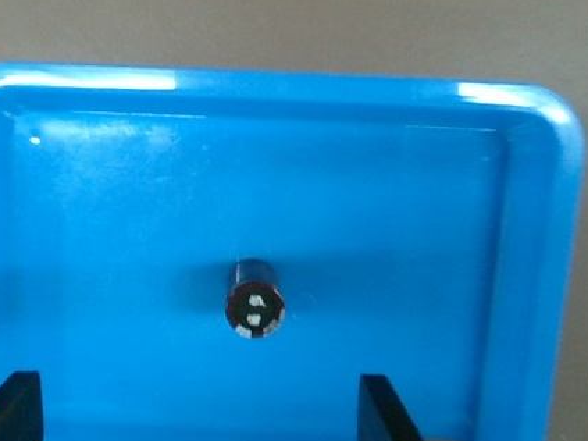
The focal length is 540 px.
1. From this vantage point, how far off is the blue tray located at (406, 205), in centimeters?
31 centimetres.
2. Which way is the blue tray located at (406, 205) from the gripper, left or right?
Right.
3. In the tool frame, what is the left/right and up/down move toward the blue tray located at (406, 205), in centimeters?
11 centimetres right and 5 centimetres up.
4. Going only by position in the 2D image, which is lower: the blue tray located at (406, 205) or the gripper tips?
The gripper tips.
